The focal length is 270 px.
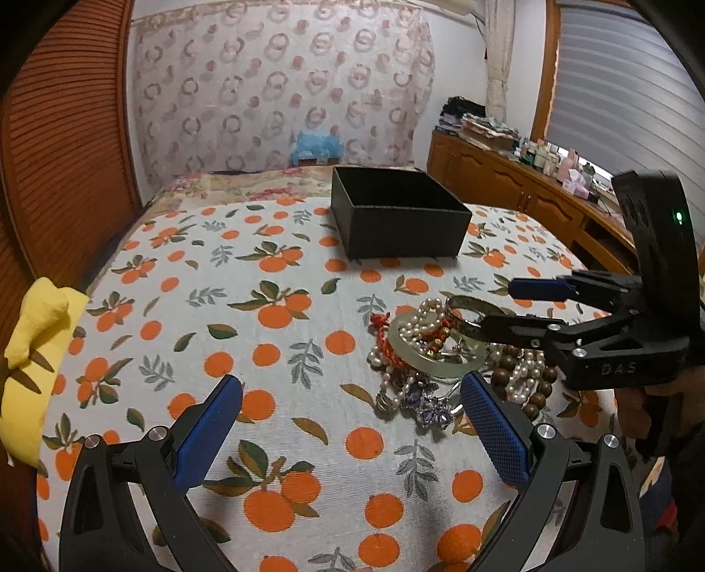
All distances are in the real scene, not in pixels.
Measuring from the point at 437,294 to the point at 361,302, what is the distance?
7.2 centimetres

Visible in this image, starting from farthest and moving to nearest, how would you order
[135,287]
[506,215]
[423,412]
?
[506,215], [135,287], [423,412]

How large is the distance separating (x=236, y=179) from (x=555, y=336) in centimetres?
143.7

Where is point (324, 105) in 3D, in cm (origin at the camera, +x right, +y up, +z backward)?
(-21.1, 146.0, -164.8)

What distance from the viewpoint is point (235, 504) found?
0.337ft

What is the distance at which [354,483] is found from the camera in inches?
4.78

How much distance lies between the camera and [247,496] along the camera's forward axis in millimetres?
108

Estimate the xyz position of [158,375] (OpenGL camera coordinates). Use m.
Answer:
(-0.137, -0.054, -0.151)

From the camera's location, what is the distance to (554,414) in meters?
0.153

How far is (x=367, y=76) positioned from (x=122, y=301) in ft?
7.124

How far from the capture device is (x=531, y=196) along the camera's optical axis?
1.204 metres

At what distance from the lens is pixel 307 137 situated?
1.786 m

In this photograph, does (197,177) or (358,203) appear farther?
(197,177)

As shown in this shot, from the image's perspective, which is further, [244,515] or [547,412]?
[547,412]

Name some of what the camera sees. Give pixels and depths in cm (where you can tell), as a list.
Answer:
- yellow plush toy (31,352)
- box (397,220): 24.1 cm
- floral quilt (247,185): 115.9 cm

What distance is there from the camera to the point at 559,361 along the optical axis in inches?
3.96

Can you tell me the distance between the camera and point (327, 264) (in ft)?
0.840

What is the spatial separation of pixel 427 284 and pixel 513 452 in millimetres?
199
